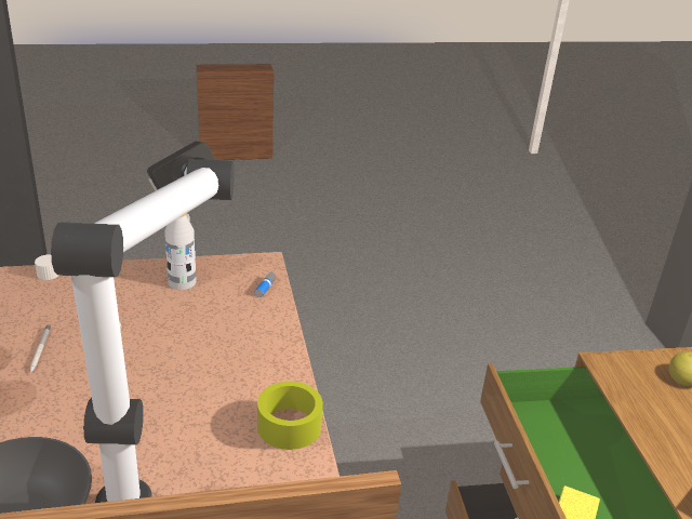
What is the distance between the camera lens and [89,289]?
83.8 centimetres

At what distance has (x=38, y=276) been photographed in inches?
60.02

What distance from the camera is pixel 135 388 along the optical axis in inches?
50.56

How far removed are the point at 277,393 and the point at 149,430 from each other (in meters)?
0.199

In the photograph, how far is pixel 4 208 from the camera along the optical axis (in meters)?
2.581

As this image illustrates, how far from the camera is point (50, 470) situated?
1108 millimetres

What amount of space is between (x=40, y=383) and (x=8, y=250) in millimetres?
1539

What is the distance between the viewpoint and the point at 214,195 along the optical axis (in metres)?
1.104

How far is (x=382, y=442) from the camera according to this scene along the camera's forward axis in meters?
2.452

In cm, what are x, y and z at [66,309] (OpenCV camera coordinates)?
(-50.6, 9.1, 144.8)

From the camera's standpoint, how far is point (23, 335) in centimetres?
137.8

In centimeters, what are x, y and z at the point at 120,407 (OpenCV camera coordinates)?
(-26.7, 17.5, 95.0)

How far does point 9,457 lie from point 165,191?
1.479 feet

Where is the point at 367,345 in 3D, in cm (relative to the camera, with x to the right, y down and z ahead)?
(7.4, 30.4, 285.0)

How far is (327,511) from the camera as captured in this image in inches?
33.89
